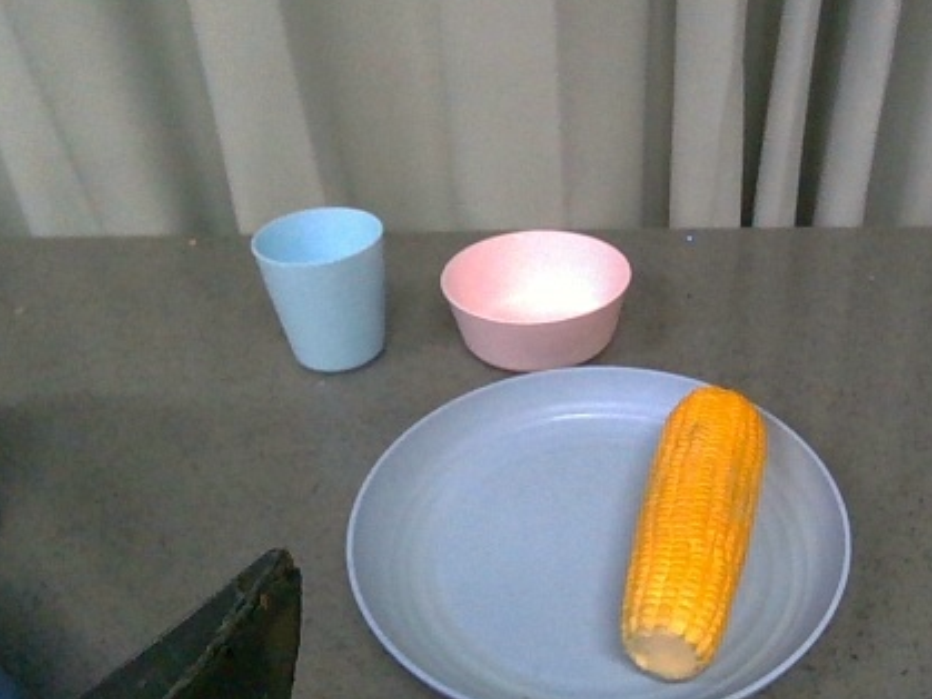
the ribbed yellow-orange corn measured width (centimeters)	4.8
depth at the plate (centimeters)	39.9
